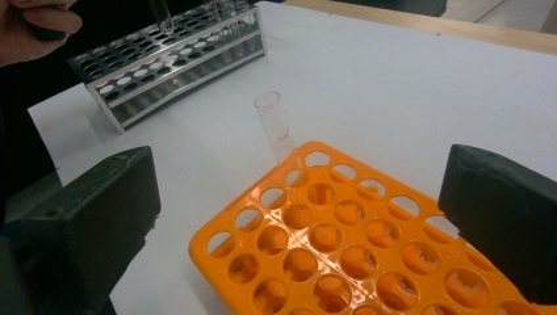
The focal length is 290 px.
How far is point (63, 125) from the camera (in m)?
0.401
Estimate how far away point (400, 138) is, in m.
0.277
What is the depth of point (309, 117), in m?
0.323
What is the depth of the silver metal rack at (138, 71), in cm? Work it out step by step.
True size: about 23.8 cm
Edges: (94, 96), (260, 28)
Size in pixels = sqrt((260 - 94)^2 + (96 - 28)^2) = 179 px
Depth = focal length * true size / size in pixels = 290 * 23.8 / 179 = 38.6 cm
